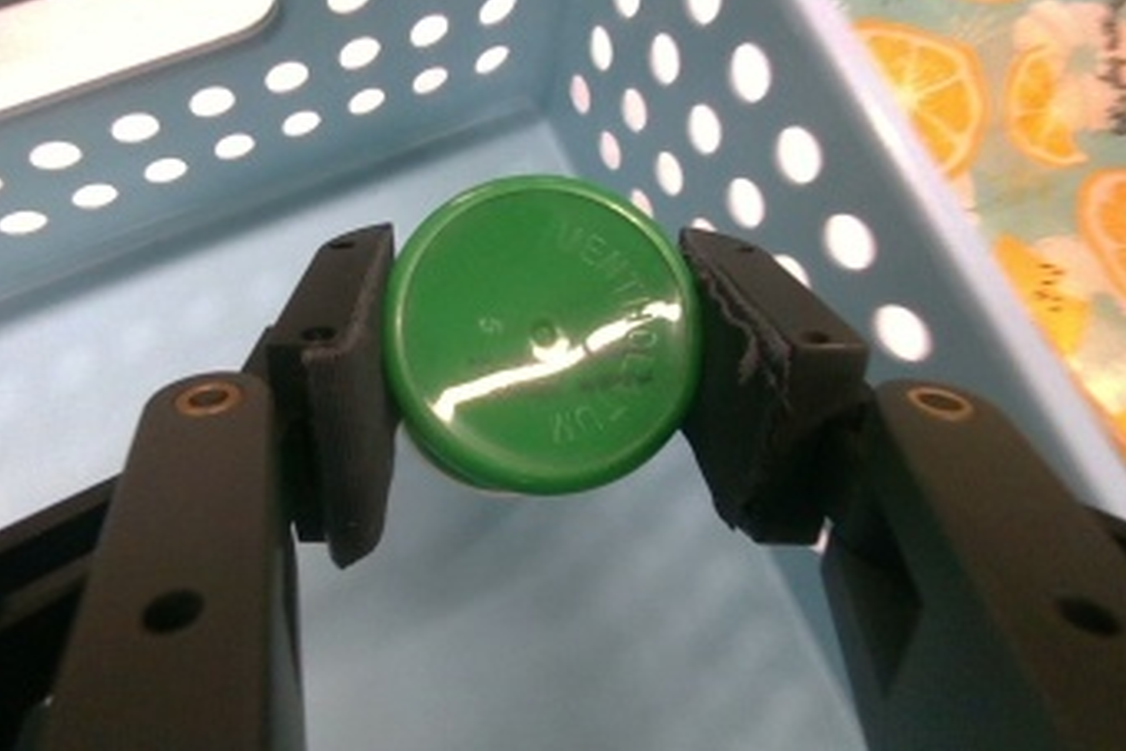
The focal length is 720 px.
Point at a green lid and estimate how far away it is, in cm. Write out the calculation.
Position in the image: (541, 332)
Opposite edges: (541, 176), (541, 491)
Apparent size = 491 − 176 = 315 px
Real size ≈ 4.4 cm
Depth = focal length × real size ÷ apparent size = 720 × 4.4 ÷ 315 = 10.1 cm
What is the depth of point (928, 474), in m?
0.07
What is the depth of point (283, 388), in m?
0.08
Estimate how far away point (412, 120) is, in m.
0.17
